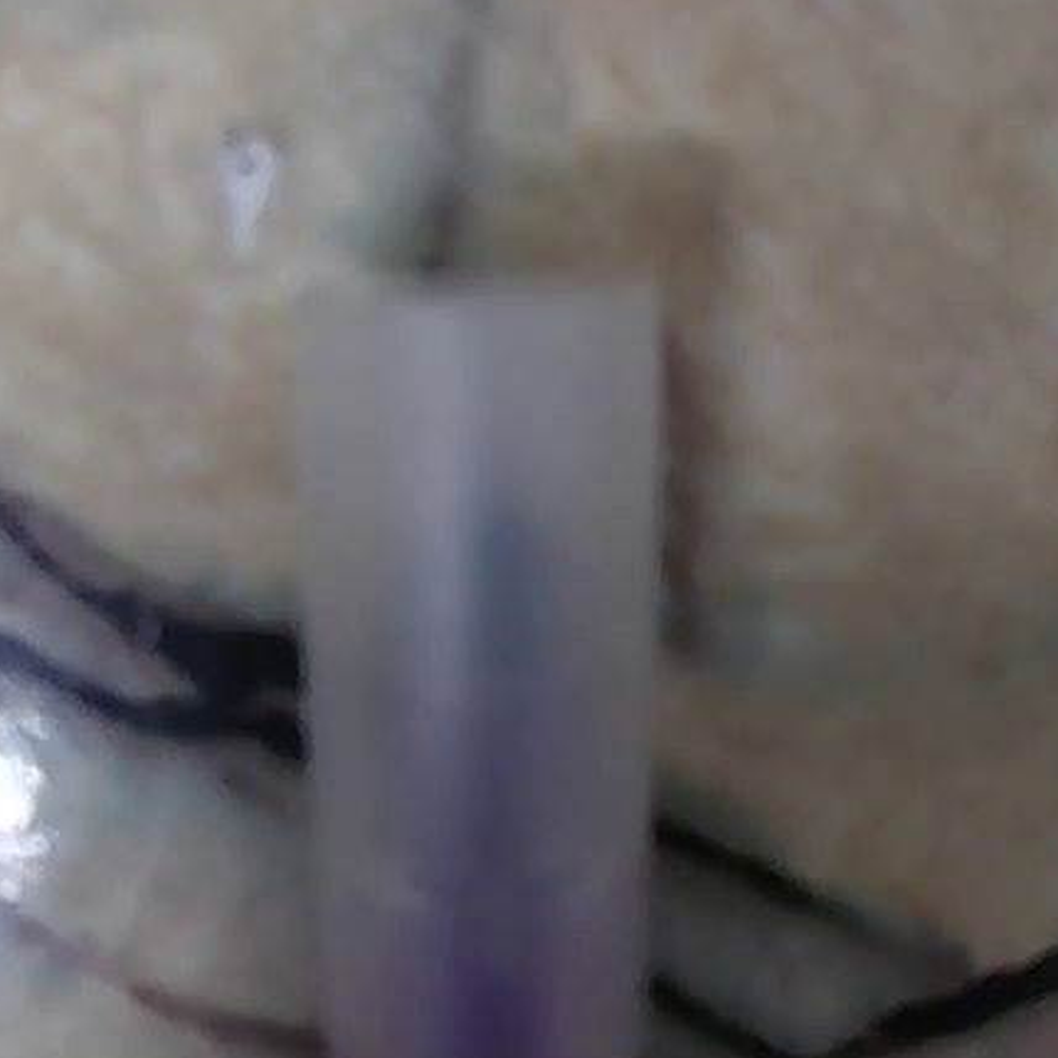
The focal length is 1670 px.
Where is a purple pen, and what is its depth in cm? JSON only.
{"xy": [482, 430], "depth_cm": 6.6}
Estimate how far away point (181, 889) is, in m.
0.082
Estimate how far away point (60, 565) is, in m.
0.078
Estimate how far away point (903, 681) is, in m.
0.079
